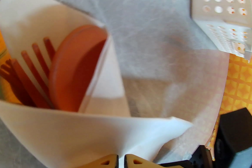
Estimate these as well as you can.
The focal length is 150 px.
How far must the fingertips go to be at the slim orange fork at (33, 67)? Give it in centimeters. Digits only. 7.1
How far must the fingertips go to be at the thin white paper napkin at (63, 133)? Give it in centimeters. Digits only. 4.0
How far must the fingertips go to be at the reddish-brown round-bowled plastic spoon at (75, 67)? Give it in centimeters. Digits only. 6.1
